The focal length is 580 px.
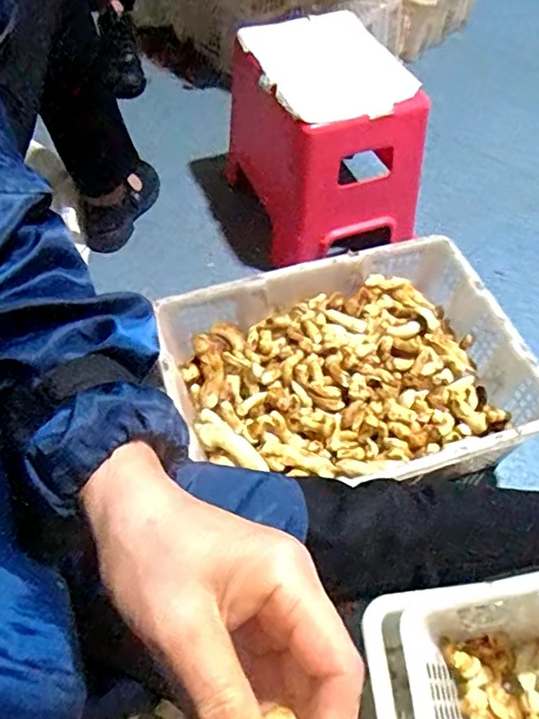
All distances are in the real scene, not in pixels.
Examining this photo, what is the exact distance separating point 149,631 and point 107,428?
8.5 cm

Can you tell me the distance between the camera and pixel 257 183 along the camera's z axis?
109.0 cm

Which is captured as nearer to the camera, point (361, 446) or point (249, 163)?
point (361, 446)

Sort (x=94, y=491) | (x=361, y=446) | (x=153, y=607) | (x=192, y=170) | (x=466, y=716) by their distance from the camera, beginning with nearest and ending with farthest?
(x=153, y=607), (x=94, y=491), (x=466, y=716), (x=361, y=446), (x=192, y=170)

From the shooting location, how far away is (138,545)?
219mm

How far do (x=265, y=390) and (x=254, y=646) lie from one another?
0.61 meters

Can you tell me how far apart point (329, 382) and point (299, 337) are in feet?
0.29

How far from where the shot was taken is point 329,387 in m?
0.83

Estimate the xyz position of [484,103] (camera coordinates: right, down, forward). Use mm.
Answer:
(502, -595, 1356)

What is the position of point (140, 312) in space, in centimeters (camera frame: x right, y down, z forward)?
(-6.8, -2.5, 30.8)

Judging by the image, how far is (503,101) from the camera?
1.35 m

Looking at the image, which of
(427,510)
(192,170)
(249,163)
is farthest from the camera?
(192,170)

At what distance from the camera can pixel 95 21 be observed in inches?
50.64

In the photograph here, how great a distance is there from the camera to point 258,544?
218mm

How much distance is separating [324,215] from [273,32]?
30.3cm

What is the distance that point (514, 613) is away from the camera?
1.556 ft

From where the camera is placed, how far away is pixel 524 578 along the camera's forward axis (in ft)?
1.39

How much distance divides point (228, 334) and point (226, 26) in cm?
75.9

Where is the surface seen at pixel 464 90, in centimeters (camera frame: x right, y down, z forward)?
(45.8, -63.0, 136.8)

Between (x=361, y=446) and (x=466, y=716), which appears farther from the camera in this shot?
(x=361, y=446)

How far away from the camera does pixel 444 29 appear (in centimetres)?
139.6

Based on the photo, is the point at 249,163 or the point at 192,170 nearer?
the point at 249,163

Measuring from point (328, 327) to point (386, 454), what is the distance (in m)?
0.21
